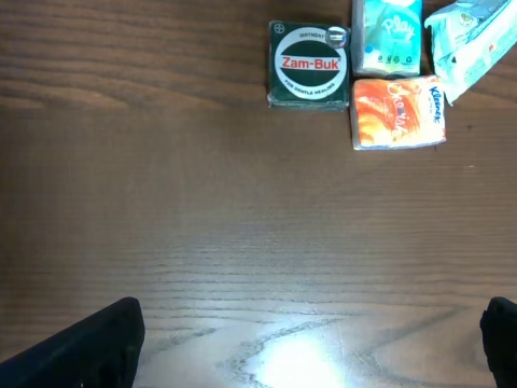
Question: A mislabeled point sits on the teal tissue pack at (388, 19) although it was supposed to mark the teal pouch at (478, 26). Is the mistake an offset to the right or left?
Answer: left

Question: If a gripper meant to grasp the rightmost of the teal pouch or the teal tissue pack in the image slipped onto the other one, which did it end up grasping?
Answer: the teal tissue pack

